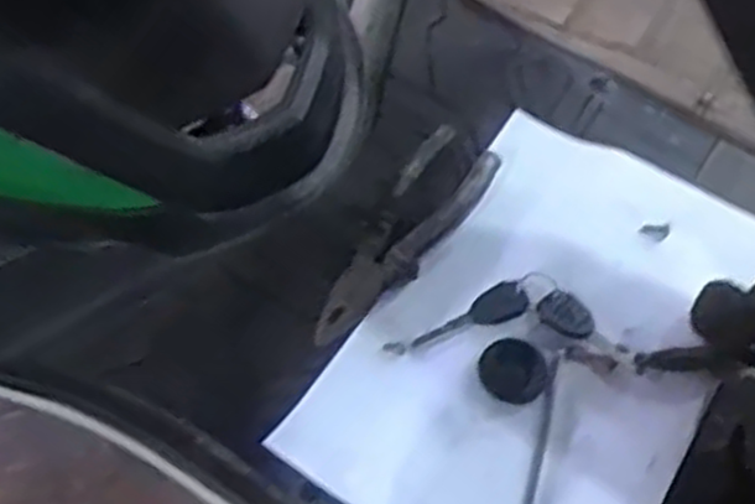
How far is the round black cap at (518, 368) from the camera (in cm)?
55.2
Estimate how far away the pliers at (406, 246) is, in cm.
59.2
